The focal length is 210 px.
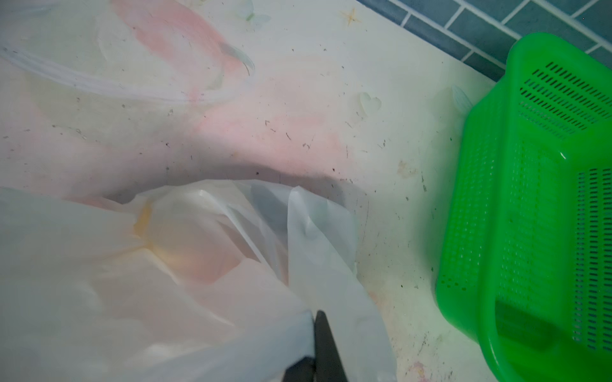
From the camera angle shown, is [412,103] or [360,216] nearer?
[360,216]

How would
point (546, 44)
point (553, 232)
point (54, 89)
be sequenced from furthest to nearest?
point (553, 232)
point (546, 44)
point (54, 89)

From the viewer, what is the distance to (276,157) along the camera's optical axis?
0.262 meters

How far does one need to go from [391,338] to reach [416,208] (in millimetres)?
153

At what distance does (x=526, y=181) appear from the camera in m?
0.338

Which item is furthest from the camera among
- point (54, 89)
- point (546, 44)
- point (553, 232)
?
point (553, 232)

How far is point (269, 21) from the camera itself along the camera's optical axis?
0.295 metres

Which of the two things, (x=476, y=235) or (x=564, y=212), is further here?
(x=564, y=212)

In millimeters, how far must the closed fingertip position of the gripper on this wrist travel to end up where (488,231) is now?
195

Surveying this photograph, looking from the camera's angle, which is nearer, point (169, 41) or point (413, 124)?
point (169, 41)

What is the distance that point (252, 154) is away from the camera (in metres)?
0.257

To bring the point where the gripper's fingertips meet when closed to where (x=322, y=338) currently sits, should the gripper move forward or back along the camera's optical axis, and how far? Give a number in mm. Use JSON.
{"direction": "back", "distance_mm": 19}

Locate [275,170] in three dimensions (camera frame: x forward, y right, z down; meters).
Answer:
(0.259, -0.042, -0.031)

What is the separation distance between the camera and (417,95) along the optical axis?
32.6 centimetres

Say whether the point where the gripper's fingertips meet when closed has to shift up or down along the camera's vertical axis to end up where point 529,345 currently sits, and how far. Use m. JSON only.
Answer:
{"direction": "down", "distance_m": 0.133}

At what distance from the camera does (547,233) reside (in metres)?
0.327

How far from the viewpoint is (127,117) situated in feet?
0.776

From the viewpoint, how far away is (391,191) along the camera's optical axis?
28.7 centimetres

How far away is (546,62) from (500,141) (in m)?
0.161

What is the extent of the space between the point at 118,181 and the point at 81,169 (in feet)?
0.118

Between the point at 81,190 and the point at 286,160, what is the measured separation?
0.210 metres

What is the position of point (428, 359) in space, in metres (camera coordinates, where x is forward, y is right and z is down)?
(0.257, 0.141, 0.180)

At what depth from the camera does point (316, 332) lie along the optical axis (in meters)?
0.079

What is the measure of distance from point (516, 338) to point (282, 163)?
37.4 centimetres

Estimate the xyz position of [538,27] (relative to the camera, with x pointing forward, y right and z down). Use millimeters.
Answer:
(312, 329, -233)

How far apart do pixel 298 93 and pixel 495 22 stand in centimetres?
31.8

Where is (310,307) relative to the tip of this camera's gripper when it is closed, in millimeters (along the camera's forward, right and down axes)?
(96, 1, 39)
